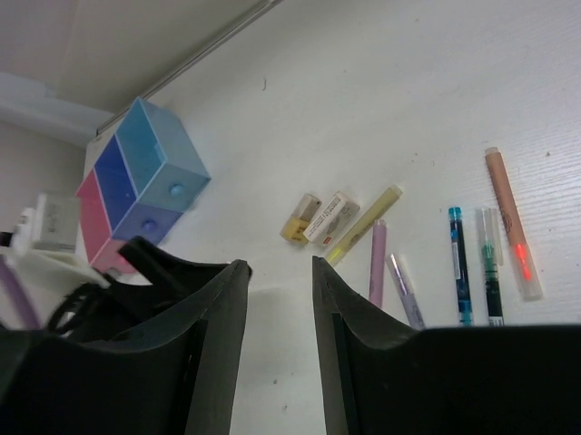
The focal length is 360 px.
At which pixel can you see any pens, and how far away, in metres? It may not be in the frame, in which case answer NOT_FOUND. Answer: <460, 263>, 0.283 m
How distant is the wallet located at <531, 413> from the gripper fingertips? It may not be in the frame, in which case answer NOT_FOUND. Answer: NOT_FOUND
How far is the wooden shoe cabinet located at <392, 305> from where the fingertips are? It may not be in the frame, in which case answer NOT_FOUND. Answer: NOT_FOUND
